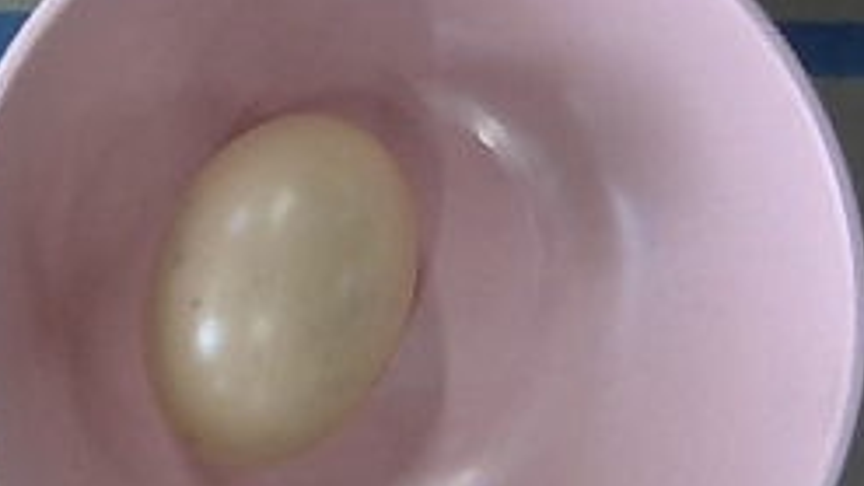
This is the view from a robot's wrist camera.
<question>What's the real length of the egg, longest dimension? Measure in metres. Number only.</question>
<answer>0.060</answer>
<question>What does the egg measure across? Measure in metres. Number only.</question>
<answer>0.042</answer>
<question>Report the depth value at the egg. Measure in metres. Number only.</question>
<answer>0.271</answer>
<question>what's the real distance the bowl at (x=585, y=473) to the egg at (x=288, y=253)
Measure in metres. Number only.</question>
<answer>0.061</answer>
